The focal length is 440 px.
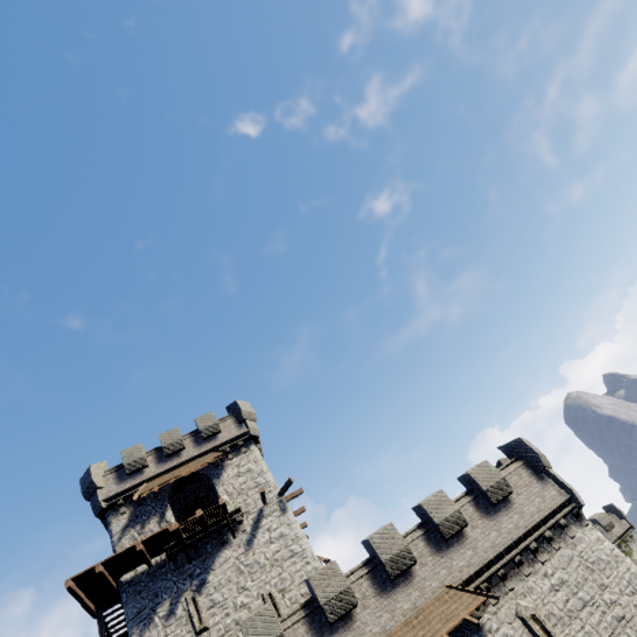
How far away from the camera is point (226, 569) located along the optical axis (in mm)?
24697

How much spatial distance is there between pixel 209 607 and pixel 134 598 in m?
4.14

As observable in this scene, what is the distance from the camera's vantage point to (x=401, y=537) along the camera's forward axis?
19.3 m

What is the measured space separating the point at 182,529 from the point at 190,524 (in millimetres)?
502

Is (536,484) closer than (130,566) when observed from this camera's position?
Yes

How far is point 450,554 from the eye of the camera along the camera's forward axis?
19.2 metres

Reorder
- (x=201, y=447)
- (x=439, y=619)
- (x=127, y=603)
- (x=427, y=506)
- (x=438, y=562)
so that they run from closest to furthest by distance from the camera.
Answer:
(x=439, y=619)
(x=438, y=562)
(x=427, y=506)
(x=127, y=603)
(x=201, y=447)

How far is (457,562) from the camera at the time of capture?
745 inches

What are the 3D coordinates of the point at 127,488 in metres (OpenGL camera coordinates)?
(-12.07, -11.28, -28.29)

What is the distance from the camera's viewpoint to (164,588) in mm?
24112

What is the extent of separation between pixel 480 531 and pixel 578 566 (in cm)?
415

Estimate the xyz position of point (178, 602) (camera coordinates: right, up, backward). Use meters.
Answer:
(-7.35, -15.31, -23.55)

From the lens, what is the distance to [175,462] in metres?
29.6

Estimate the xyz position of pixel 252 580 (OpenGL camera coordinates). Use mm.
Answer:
(-3579, -14619, -24187)

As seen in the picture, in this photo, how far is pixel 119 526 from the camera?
88.2 ft

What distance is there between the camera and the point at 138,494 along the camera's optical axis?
27.5 metres

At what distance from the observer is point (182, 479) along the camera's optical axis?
2938cm

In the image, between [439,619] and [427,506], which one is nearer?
[439,619]

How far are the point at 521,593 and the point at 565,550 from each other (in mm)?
3032

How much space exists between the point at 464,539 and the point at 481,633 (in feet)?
11.1

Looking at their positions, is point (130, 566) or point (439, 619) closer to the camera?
point (439, 619)

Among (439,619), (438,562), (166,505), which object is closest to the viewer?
(439,619)

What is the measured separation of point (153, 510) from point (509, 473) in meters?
20.9
